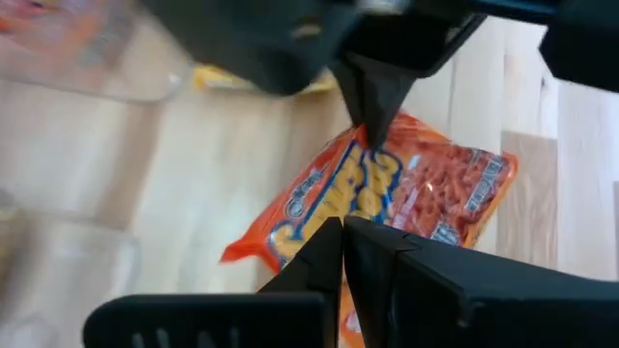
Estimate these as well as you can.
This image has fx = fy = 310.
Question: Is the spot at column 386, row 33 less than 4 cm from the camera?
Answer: No.

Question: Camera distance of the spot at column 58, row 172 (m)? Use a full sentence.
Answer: The estimated depth of the spot at column 58, row 172 from the camera is 0.230 m.

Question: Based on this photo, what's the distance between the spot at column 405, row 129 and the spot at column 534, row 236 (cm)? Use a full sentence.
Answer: The real-world distance between the spot at column 405, row 129 and the spot at column 534, row 236 is approximately 14.9 cm.

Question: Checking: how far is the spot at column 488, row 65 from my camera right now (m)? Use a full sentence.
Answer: From where the picture was taken, the spot at column 488, row 65 is about 0.266 m away.

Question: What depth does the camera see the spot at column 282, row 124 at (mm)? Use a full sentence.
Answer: The z-distance from the camera to the spot at column 282, row 124 is 245 mm.

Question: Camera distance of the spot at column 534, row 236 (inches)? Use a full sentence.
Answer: From where the picture was taken, the spot at column 534, row 236 is about 9.1 in away.

